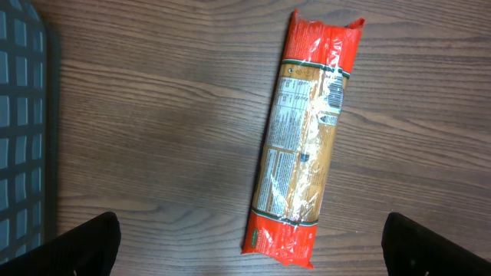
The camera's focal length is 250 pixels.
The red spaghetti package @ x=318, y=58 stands 4.0 cm high.
